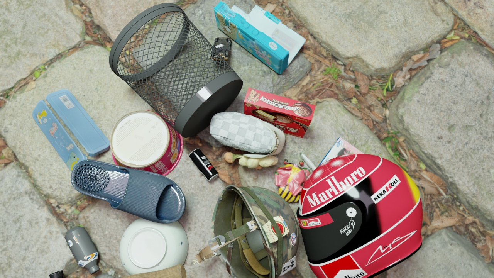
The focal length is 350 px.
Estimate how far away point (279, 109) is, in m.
0.815
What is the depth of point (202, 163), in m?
0.836
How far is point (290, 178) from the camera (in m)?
0.813
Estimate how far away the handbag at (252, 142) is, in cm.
82.8
